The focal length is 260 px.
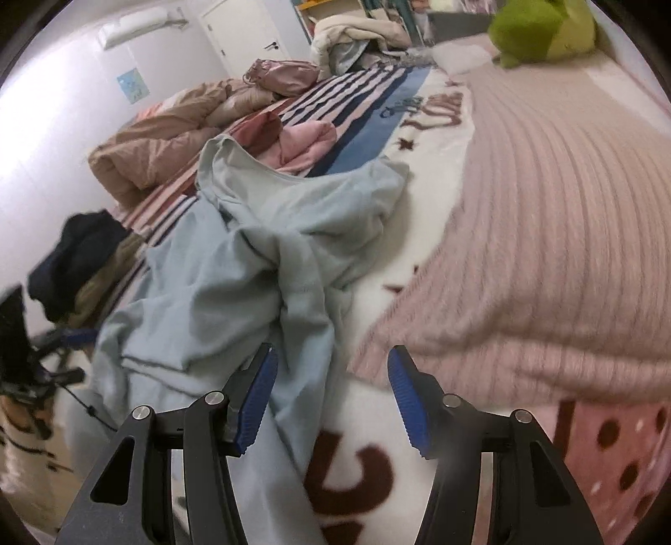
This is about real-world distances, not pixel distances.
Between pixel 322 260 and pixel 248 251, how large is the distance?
0.06m

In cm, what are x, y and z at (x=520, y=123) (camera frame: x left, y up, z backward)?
(-15.4, 13.2, -13.6)

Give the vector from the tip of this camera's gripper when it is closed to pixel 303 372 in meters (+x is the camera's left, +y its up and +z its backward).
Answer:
(0.017, -0.015, -0.017)

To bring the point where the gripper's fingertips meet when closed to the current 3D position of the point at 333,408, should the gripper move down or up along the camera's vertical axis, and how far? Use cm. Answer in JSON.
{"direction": "down", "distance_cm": 3.6}

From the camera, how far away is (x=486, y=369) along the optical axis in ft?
0.36

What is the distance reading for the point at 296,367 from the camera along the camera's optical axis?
0.494ft

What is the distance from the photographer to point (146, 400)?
174 millimetres

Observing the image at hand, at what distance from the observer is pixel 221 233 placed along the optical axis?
270mm

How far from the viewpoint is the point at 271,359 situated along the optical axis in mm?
106

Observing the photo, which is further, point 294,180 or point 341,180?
point 294,180

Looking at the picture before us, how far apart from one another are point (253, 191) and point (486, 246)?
11.21 inches

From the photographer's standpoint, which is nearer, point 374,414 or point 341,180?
point 374,414

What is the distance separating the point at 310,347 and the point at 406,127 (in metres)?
0.37

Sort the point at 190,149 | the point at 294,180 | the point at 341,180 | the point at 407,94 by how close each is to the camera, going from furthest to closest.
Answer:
the point at 190,149, the point at 407,94, the point at 294,180, the point at 341,180

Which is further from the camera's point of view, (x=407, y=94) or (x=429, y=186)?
(x=407, y=94)

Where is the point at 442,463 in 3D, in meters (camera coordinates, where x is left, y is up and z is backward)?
(-0.029, -0.047, -0.051)

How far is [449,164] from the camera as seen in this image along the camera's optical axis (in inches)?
9.79

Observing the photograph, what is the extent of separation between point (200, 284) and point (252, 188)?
21.0 centimetres

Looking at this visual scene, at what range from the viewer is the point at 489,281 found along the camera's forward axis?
0.377ft

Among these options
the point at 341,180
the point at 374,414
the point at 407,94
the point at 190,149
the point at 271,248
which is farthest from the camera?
the point at 190,149

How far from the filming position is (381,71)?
2.533 ft

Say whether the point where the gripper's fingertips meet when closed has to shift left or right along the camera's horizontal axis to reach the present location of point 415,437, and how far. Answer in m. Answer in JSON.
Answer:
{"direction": "right", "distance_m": 0.027}

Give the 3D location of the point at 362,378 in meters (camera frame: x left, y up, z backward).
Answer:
(-0.018, -0.055, -0.146)

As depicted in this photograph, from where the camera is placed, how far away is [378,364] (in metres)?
0.14

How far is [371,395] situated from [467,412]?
0.250ft

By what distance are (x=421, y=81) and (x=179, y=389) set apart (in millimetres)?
853

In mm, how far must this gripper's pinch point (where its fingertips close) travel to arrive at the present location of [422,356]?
51
